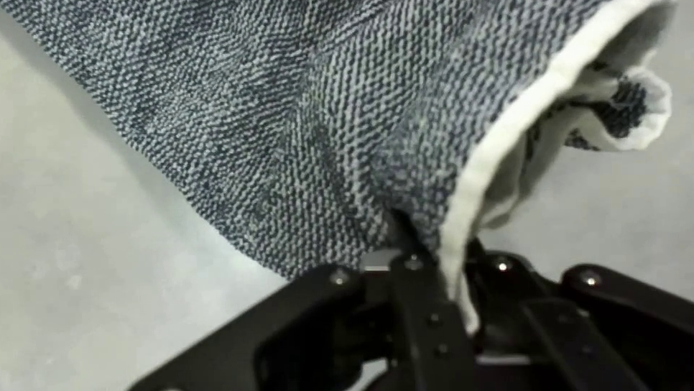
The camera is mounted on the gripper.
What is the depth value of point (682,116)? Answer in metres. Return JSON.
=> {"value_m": 0.312}
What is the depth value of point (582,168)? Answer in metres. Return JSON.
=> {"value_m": 0.315}
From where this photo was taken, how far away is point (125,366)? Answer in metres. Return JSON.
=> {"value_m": 0.319}
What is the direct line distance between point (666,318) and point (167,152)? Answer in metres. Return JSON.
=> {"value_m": 0.203}
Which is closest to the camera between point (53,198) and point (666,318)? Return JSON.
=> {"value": "point (666,318)"}
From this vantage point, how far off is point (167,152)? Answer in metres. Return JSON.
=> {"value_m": 0.240}
